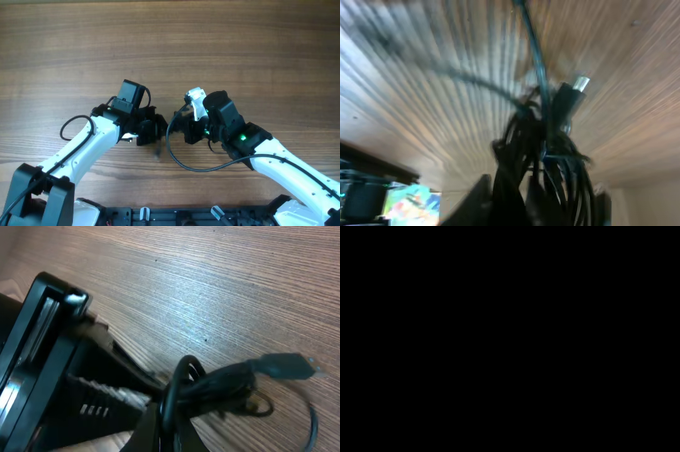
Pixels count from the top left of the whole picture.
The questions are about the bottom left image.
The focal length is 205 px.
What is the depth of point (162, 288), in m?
0.27
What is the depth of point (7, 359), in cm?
8.8
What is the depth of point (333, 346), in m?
0.17
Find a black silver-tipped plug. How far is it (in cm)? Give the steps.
Pixel: (285, 365)
Edges: (286, 353), (286, 379)
Apparent size = 379 - 353 = 26 px
True size ≈ 2.3 cm
Distance = focal length · true size / apparent size = 205 · 2.3 / 26 = 18.1 cm
